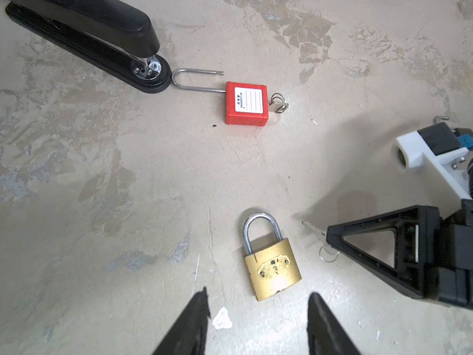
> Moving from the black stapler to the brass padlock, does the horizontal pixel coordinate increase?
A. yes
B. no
A.
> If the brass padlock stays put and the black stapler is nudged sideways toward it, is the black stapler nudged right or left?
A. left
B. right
B.
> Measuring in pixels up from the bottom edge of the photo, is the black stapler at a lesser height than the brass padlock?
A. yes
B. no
B.
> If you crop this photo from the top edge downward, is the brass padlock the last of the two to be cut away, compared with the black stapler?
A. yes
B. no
A.
